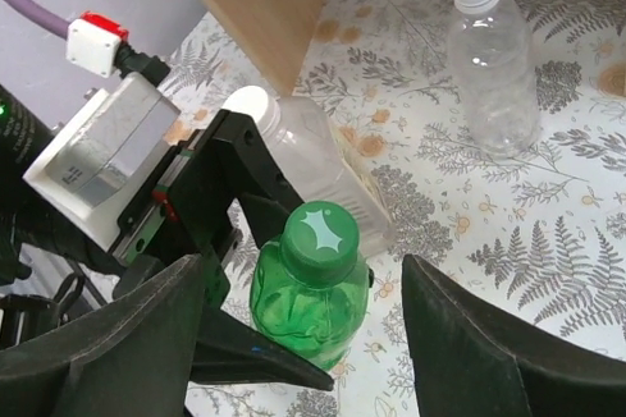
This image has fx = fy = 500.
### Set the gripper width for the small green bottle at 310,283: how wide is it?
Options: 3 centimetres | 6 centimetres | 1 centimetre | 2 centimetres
6 centimetres

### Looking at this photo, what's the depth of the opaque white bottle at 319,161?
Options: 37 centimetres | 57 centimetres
37 centimetres

